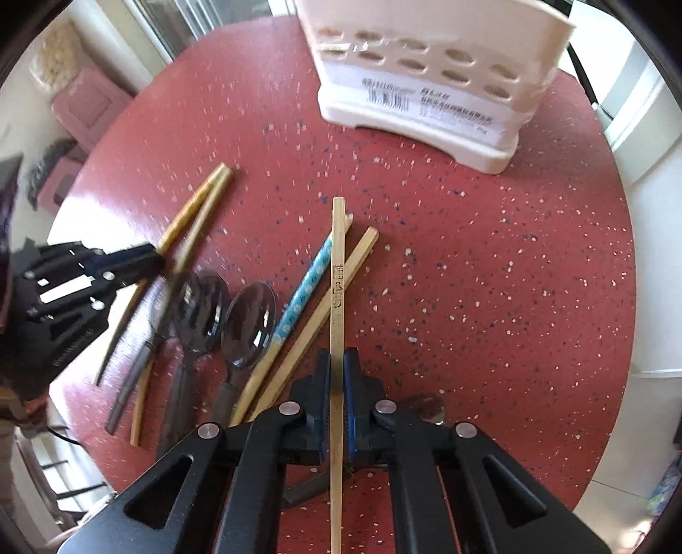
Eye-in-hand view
Q1. Quick one: depth of pixel (370,173)? A rough figure will do. Reply in plain English.
A1. Its depth is about 0.13 m.

Q2. Between pixel (486,392) and the spoons @ (252,315), which is further from where the shot was taken? Reply in plain English.
A2. The farther one is the spoons @ (252,315).

Q3. Would you say pixel (163,239) is behind pixel (549,275), depth-wise, from the camera's view? Return a boolean.
A3. true

Q4. What distance is the blue-patterned chopstick @ (307,290) from the camera at? A rough figure will do. Reply in plain English.
A4. It's about 0.12 m away.

Q5. What's the distance from my viewpoint to pixel (366,270)? A rough figure will do. Reply in plain English.
A5. I'd say 0.12 m.

Q6. how far away is pixel (282,319) from the camera in this shot
A rough figure will do. Reply in plain English.
A6. It's 0.12 m away.

Q7. Give me the range from the camera to pixel (547,255). A rough figure will do. Reply in plain English.
A7. Looks like 0.10 m.

